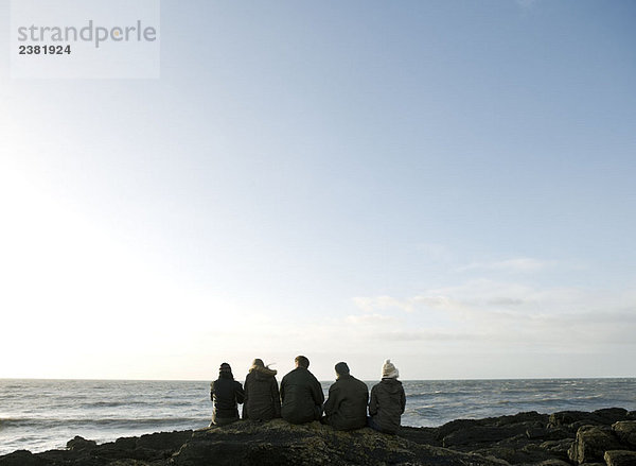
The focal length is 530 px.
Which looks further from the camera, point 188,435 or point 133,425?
point 133,425

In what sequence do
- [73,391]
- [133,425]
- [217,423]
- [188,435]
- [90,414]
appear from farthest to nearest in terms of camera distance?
1. [73,391]
2. [90,414]
3. [133,425]
4. [188,435]
5. [217,423]

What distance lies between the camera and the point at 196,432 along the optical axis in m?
9.80

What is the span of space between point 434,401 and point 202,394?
30808mm

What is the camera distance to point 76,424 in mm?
34844

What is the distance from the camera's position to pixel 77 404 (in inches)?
2026

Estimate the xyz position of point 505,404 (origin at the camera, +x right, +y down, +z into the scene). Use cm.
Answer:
(1561, 1433, 4425)

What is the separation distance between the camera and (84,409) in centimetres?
4694

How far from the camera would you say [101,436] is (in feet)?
94.1

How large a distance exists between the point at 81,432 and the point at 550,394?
4977cm

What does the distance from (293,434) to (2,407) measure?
5082cm

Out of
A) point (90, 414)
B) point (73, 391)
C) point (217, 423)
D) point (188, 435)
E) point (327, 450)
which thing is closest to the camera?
point (327, 450)

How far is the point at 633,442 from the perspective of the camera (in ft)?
40.4

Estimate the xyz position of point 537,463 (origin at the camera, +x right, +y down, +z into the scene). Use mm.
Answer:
(5159, 5395, 12438)

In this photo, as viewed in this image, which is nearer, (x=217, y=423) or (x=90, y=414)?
(x=217, y=423)

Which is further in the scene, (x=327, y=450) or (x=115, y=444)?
(x=115, y=444)

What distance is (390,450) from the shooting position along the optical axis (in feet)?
29.1

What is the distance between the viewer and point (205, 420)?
3450 centimetres

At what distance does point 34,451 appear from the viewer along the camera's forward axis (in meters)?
21.8

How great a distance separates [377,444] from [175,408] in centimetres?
4229

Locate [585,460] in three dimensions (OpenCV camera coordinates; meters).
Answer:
(6.14, 5.21, 12.17)

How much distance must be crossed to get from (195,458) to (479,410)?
35.6m

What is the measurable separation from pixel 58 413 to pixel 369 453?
138 feet
